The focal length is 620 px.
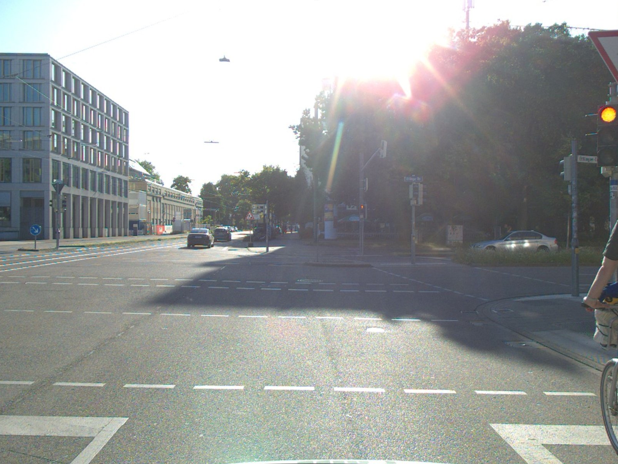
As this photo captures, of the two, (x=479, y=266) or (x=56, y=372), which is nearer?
(x=56, y=372)

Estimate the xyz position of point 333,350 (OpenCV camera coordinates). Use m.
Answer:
(0.33, 1.51, 8.33)

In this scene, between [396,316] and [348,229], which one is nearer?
[396,316]

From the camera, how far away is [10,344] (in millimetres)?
8231

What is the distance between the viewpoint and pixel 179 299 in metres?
13.6

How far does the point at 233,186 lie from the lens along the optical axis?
259ft

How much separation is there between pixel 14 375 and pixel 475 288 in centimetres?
1292

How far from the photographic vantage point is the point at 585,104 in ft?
140

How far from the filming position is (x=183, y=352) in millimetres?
7951

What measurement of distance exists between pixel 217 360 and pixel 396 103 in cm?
3902

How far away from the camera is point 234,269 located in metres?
22.8

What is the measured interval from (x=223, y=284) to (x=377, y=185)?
95.3 ft

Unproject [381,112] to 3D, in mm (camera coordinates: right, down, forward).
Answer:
(5906, -9262, 50568)

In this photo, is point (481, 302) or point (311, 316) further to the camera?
point (481, 302)

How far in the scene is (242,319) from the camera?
36.0 ft

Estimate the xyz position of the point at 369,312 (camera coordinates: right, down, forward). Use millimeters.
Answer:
(1172, 1487, 12057)

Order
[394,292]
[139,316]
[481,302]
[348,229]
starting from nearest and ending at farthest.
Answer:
[139,316] → [481,302] → [394,292] → [348,229]

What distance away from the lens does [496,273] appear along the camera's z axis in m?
21.4

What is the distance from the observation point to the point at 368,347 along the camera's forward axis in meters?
8.62

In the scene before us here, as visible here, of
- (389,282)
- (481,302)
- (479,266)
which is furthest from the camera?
(479,266)

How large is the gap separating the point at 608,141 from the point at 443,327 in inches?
148

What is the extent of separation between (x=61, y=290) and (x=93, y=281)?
2.49 m

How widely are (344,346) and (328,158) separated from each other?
38843 millimetres
